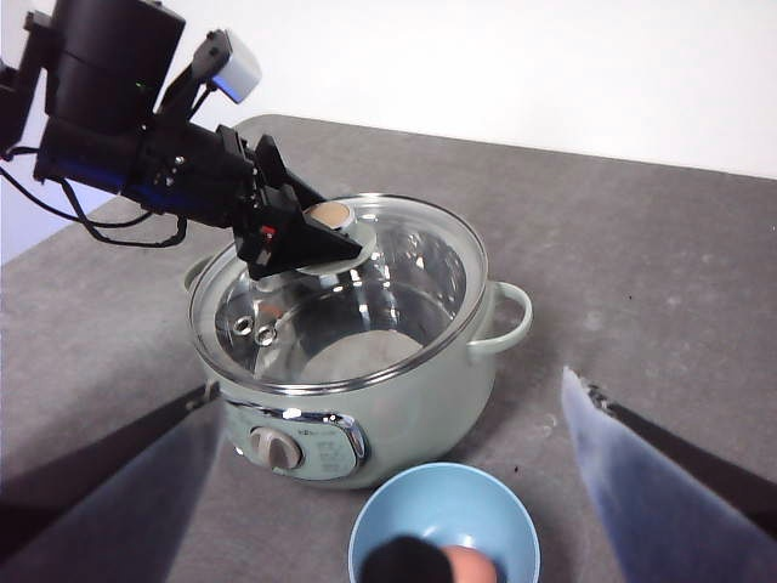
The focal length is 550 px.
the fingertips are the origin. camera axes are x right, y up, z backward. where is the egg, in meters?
(0.047, -0.160, -0.237)

